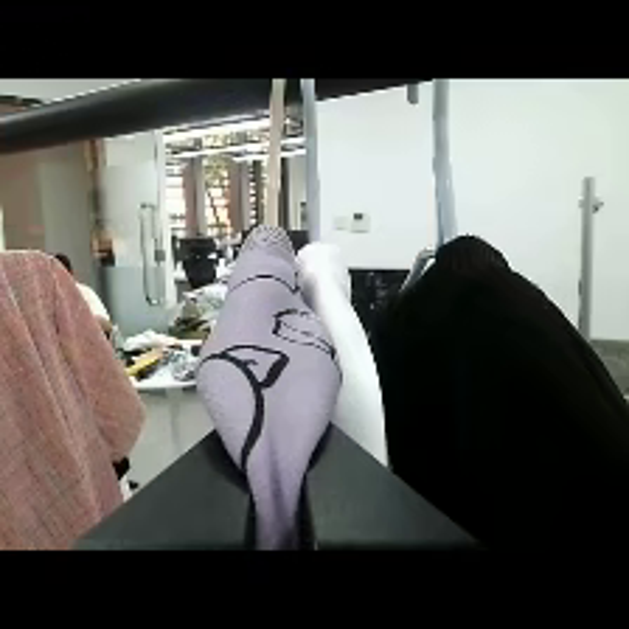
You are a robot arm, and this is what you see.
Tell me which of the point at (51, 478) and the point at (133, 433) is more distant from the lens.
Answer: point at (133, 433)
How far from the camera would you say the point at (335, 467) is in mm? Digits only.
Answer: 127
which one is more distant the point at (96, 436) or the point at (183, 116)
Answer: point at (96, 436)
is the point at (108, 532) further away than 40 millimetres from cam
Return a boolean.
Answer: true
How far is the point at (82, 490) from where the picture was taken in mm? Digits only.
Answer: 751
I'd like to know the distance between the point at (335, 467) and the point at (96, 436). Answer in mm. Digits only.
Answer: 743
